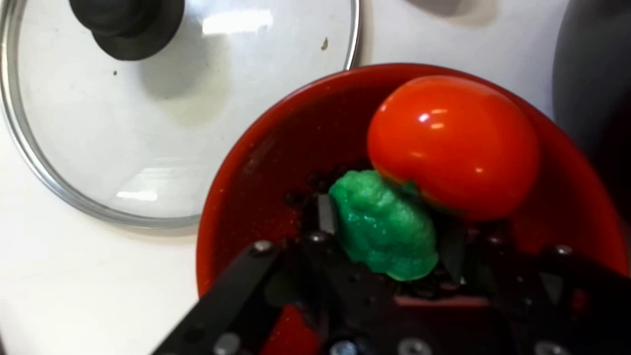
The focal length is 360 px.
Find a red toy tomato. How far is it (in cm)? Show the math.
Position in the image: (452, 137)
Edges: (385, 100), (531, 187)
Apparent size = sqrt((531 - 385)**2 + (187 - 100)**2) = 170 px
Real size ~ 5.7 cm
Depth = focal length * real size / apparent size = 360 * 5.7 / 170 = 12.1 cm
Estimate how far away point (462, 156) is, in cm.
11.6
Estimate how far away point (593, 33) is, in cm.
17.2
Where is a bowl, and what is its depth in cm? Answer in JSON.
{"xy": [305, 138], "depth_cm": 16.9}
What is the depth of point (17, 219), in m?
0.25
